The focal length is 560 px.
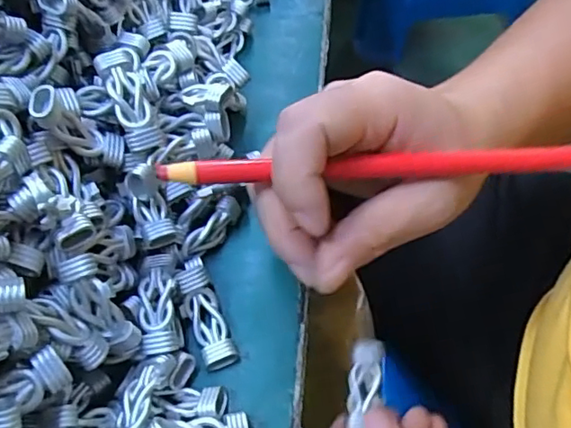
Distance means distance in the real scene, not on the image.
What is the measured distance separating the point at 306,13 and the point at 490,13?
0.926 metres

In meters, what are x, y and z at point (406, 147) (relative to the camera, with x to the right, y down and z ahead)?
(0.045, -0.025, 0.209)

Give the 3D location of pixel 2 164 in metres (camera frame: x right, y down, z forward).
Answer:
(-0.100, -0.018, 0.194)

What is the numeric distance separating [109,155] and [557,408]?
236 millimetres

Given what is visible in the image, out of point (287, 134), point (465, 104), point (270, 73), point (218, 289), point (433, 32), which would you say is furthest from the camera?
point (433, 32)

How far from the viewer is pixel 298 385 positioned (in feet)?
0.788

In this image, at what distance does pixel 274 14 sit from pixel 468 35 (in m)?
0.946

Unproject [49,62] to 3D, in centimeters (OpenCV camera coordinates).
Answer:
(-10.4, -6.7, 24.3)

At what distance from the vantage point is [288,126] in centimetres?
18.9

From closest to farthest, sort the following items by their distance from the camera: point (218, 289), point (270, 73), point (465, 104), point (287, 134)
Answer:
1. point (287, 134)
2. point (465, 104)
3. point (218, 289)
4. point (270, 73)

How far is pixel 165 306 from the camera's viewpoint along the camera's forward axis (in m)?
0.236

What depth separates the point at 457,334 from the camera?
17.61 inches

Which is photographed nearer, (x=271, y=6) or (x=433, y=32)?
(x=271, y=6)

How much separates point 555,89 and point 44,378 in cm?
25.1

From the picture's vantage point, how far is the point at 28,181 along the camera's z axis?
0.196 m

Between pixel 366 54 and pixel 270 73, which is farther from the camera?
pixel 366 54

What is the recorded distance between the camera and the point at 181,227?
0.863 ft

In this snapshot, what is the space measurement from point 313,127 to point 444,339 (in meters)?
0.317

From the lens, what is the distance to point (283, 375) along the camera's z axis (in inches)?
9.52

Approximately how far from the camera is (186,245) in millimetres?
261

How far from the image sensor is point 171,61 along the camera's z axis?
0.268m
